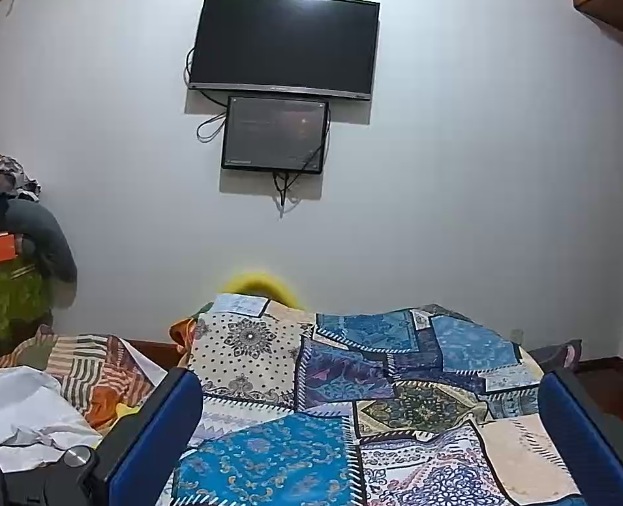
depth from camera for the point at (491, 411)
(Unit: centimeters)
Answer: roughly 61.2 centimeters
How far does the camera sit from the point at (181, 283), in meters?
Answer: roughly 1.656 meters
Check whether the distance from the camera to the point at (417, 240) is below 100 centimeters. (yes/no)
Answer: no
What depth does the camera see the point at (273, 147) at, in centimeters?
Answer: roughly 150.0 centimeters
